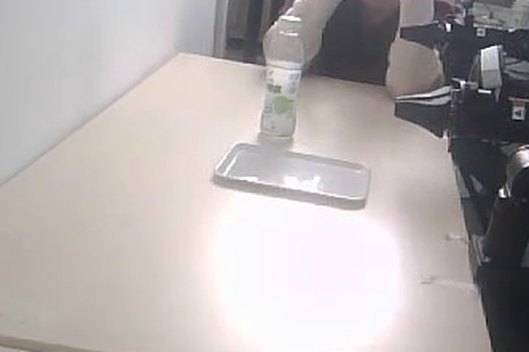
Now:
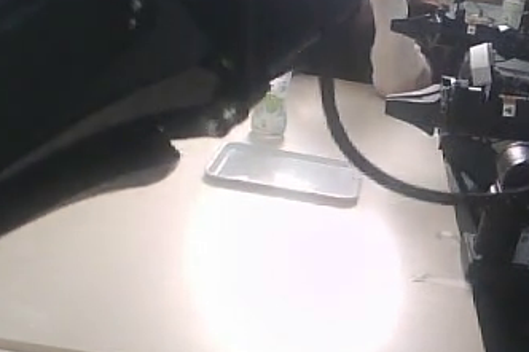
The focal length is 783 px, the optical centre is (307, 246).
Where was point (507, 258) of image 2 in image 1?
[516, 261]
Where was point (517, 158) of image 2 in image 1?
[526, 161]
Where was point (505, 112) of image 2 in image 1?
[515, 115]
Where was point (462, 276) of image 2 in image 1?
[471, 278]
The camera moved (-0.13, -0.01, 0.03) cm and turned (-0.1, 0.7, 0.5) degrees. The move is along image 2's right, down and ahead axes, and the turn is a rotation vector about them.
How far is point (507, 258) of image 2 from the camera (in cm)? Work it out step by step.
Match in image 1: (516, 261)
Lens distortion: small
With the camera's turn undone = (516, 261) rotated by (0.1, -0.7, -0.5) degrees = (506, 258)
Disparity in x = 506 - 507 = -1 px, too small to triangulate
Estimated depth ≈ 69.9 cm
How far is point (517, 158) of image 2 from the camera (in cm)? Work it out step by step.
Match in image 1: (526, 161)
Lens distortion: small
With the camera's turn undone = (526, 161) rotated by (0.1, -0.7, -0.5) degrees = (515, 158)
Disparity in x = 515 - 517 = -2 px, too small to triangulate
Estimated depth ≈ 67.3 cm
